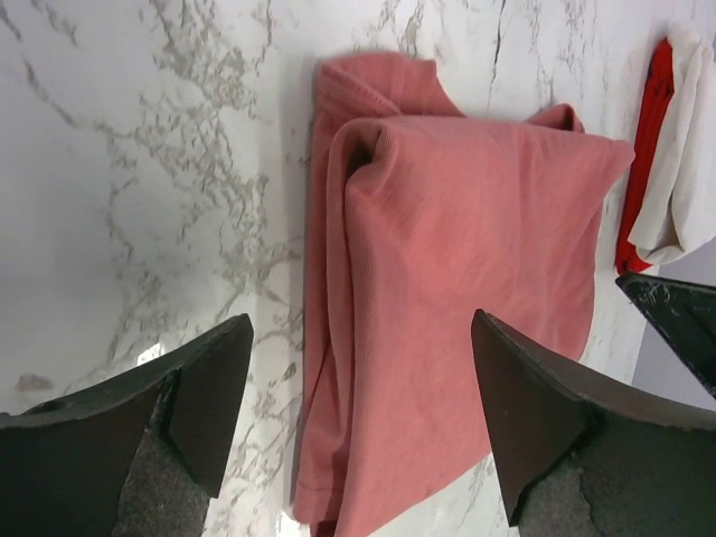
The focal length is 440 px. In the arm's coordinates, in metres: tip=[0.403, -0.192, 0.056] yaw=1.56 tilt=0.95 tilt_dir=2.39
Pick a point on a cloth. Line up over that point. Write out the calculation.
Cloth: at (445, 215)
Spot straight below the gripper: (284, 297)
Gap right in the image: about 0.059 m
Gap up in the image: about 0.032 m
Image right, in the arm's axes = (cos(yaw), sin(yaw)) = (cos(1.56), sin(1.56)) = (0.011, 1.000)
Image up, in the arm's axes = (-sin(yaw), cos(yaw)) = (-1.000, 0.011)
Move = gap right * image right + gap up * image up = 0.059 * (0.011, 1.000) + 0.032 * (-1.000, 0.011) = (-0.031, 0.059) m
Goal = tip + move = (0.403, -0.192) + (-0.031, 0.059) = (0.372, -0.133) m
Length of the move = sqrt((-0.031)^2 + 0.059^2) = 0.067 m
Lined up already (within 0.02 m)? 0.067 >= 0.02, so no
